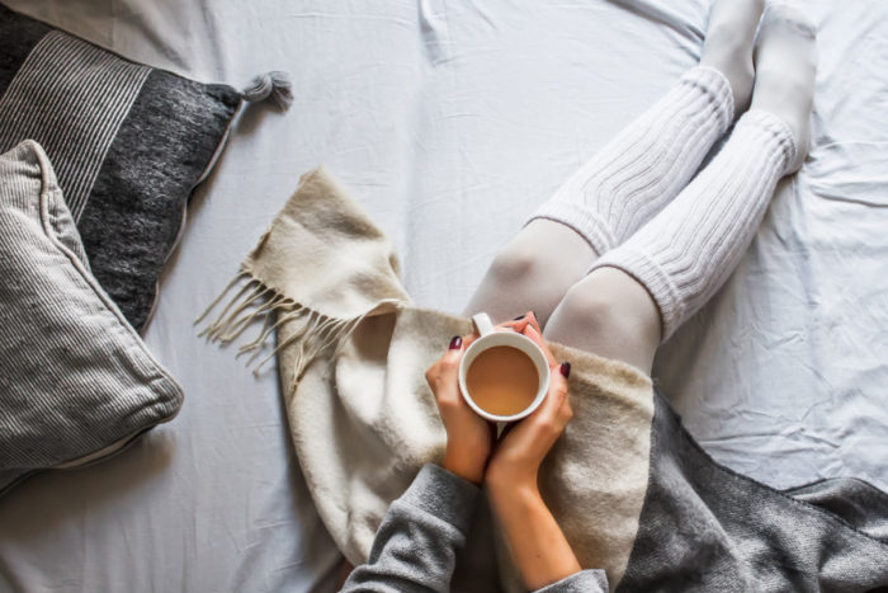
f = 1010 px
Judging by eye, the ribbed knit sock near (709, 221) is 1148 mm from the camera.
The white ceramic mug has a width of 88 mm.
In reality, the ribbed knit sock near (709, 221) is 98 mm wide.
The camera is separated from the white ceramic mug by 1017 mm.
